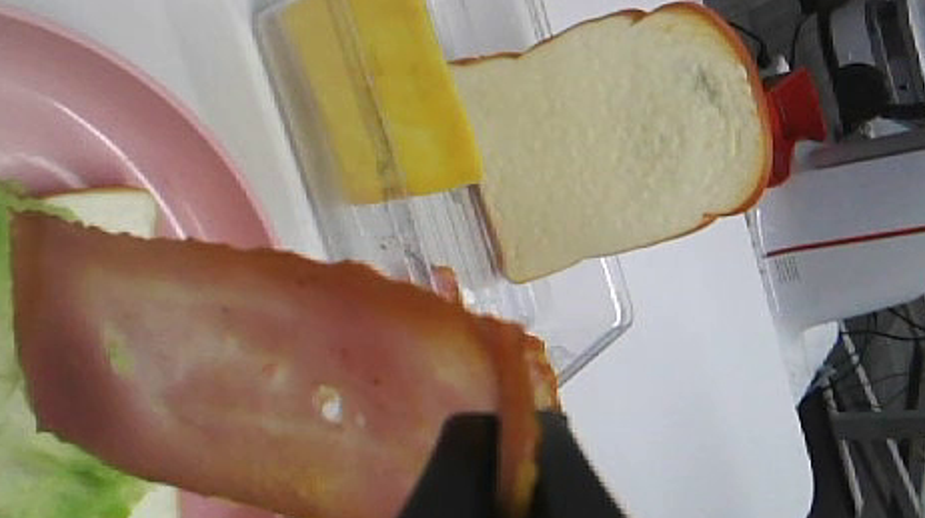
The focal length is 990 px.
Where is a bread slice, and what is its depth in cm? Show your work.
Pixel: (619, 133)
Endpoints: (586, 23), (651, 242)
Apparent span = sqrt((651 - 586)**2 + (242 - 23)**2) = 228 px
Real span ~ 9.8 cm
Distance = focal length * real span / apparent span = 990 * 9.8 / 228 = 42.6 cm
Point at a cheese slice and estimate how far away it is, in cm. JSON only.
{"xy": [363, 37], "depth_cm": 34.4}
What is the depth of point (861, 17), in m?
2.912
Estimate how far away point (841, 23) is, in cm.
294.0
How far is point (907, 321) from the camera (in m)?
3.072
